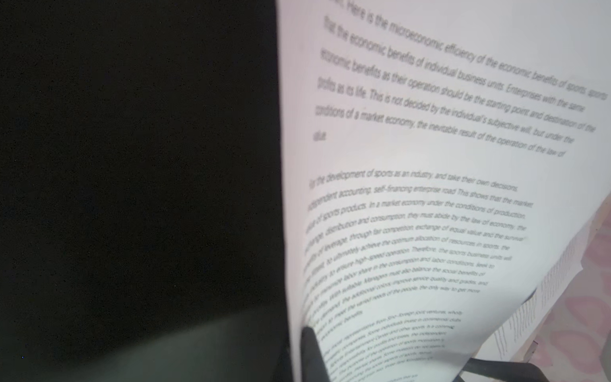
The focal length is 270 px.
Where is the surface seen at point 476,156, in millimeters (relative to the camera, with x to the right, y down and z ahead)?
(75, -14, 120)

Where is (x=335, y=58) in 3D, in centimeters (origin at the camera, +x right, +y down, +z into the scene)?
(0.9, -3.6, 7.8)

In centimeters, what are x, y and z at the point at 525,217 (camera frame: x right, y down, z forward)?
(12.2, 1.4, 15.2)

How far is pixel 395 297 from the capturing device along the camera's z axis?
5.73 inches

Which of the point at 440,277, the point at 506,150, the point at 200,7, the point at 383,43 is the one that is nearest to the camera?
the point at 200,7

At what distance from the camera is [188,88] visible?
2.51 inches

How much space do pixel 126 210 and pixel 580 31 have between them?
0.17m

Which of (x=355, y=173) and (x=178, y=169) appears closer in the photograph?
(x=178, y=169)

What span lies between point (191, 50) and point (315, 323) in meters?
0.11

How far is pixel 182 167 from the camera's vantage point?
70mm

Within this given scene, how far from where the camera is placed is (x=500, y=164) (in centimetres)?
12.7

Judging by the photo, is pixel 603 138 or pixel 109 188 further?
pixel 603 138

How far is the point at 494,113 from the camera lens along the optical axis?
113 millimetres

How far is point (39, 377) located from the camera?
2.79 inches

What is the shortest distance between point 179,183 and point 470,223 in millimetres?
138

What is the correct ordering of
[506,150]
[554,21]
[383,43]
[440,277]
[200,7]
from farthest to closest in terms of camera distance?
[440,277] > [506,150] > [554,21] > [383,43] > [200,7]

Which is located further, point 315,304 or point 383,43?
point 315,304

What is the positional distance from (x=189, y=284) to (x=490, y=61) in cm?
13.0

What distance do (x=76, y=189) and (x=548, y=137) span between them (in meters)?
0.18

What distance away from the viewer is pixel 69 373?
0.245 ft

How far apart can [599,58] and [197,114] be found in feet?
0.55

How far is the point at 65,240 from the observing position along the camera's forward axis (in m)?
0.06

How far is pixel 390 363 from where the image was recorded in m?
0.18
